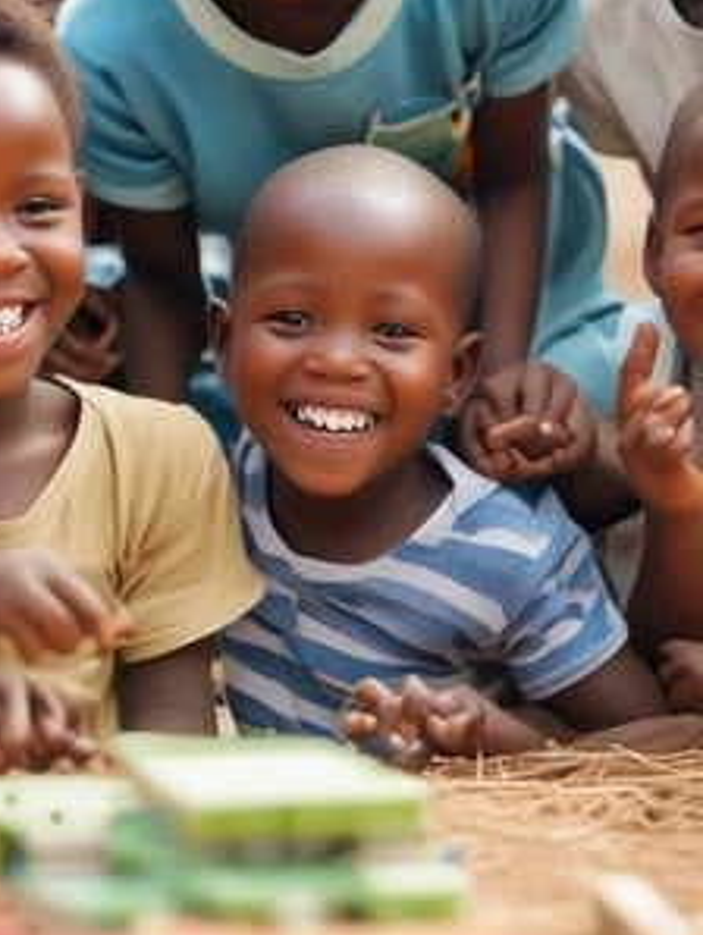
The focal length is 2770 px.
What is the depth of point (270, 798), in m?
2.734
